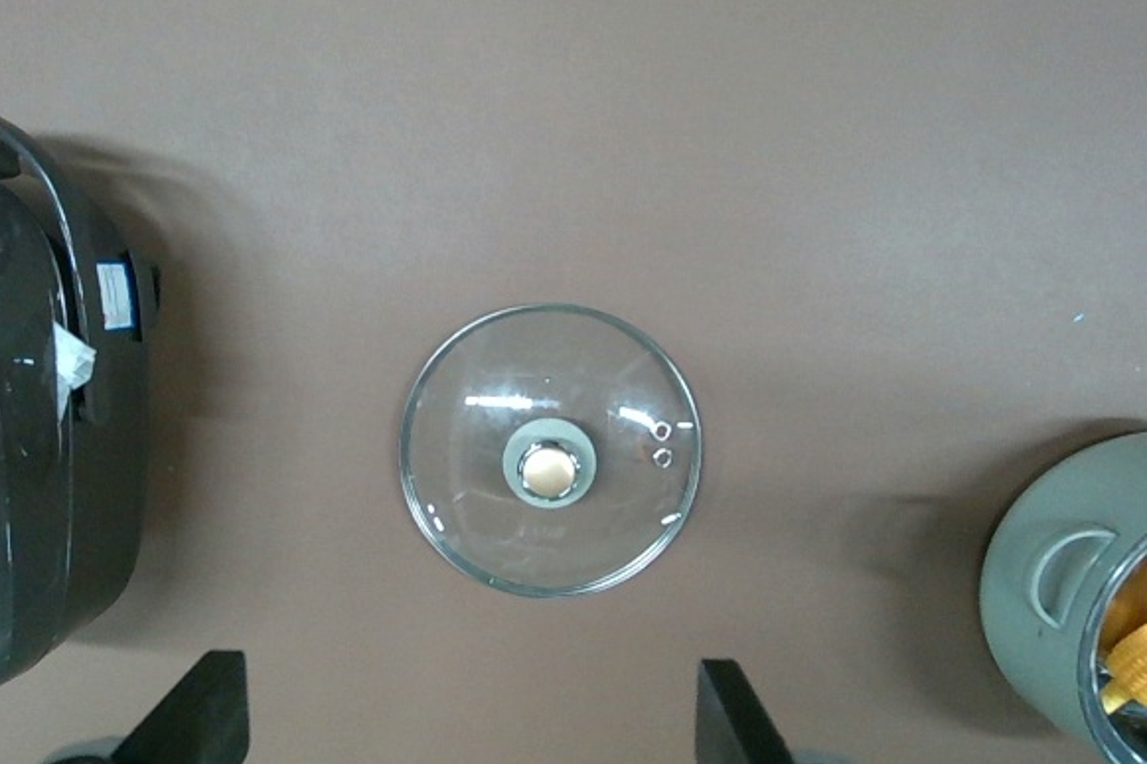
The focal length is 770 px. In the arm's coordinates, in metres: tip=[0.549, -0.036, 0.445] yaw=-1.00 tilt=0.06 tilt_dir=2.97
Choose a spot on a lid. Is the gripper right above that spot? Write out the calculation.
Lid: at (549, 447)
Where the gripper would land: (533, 412)
Offset right in the image ~ 0.013 m
Offset up in the image ~ -0.019 m
Image right, in the arm's axes = (cos(yaw), sin(yaw)) = (cos(-1.00), sin(-1.00)) = (0.540, -0.841)
Image up, in the arm's axes = (-sin(yaw), cos(yaw)) = (0.841, 0.540)
Move = offset right * image right + offset up * image up = 0.013 * (0.540, -0.841) + (-0.019) * (0.841, 0.540) = (-0.009, -0.021) m
New position = tip + move = (0.549, -0.036) + (-0.009, -0.021) = (0.540, -0.057) m
Distance to move = sqrt((-0.009)**2 + (-0.021)**2) = 0.023 m
Lined up (within 0.02 m)? 0.023 >= 0.02, so no
